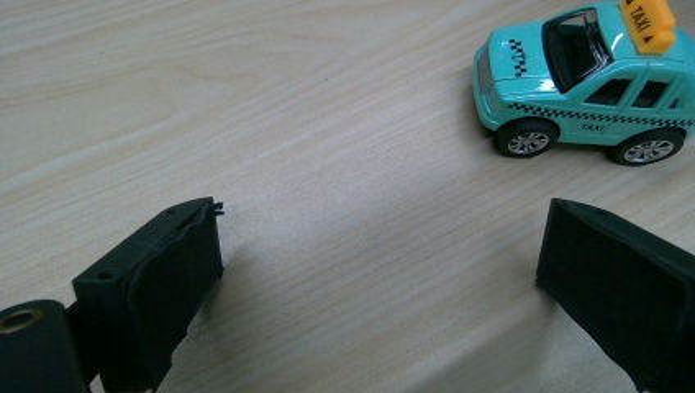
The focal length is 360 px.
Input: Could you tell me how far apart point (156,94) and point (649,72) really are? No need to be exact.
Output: approximately 15 centimetres
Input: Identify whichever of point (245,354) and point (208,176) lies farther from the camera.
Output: point (208,176)
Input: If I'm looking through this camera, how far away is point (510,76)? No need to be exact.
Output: approximately 10 centimetres
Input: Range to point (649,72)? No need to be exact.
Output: approximately 9 centimetres
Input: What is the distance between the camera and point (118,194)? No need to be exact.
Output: approximately 11 centimetres
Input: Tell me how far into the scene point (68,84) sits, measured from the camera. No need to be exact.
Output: approximately 13 centimetres
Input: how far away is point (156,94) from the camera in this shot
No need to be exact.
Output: approximately 13 centimetres
